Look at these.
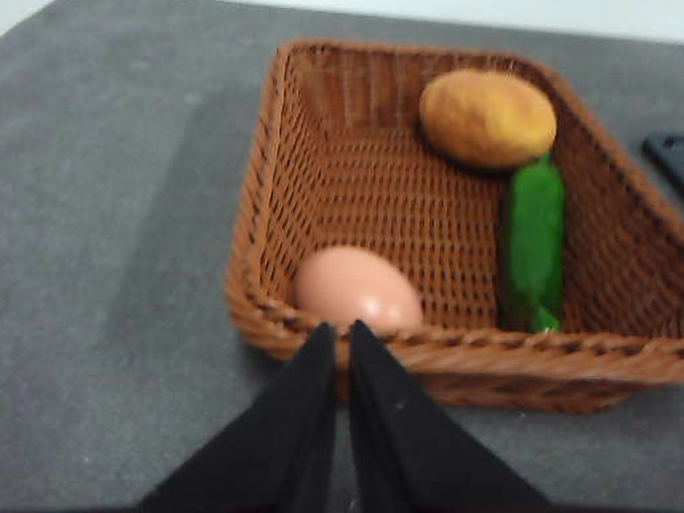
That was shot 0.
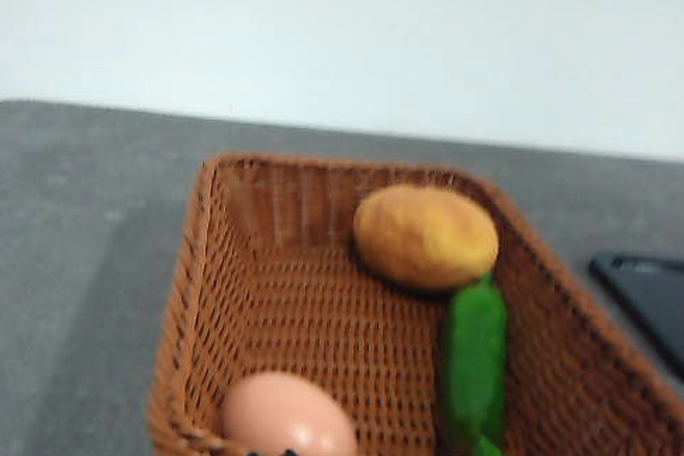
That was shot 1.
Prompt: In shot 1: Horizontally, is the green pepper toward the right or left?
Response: Right.

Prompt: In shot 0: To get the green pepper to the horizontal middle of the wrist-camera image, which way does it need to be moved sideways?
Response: Left.

